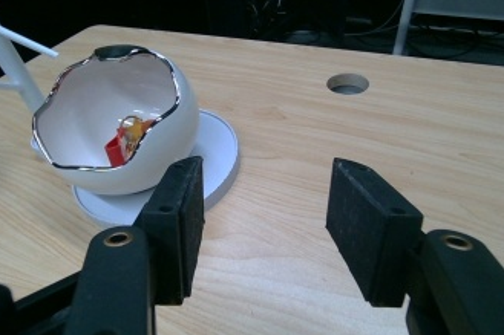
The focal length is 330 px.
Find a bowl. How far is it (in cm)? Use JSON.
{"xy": [117, 115], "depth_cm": 34.3}
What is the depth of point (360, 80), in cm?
41.9
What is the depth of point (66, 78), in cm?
29.9
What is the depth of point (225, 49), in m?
0.514
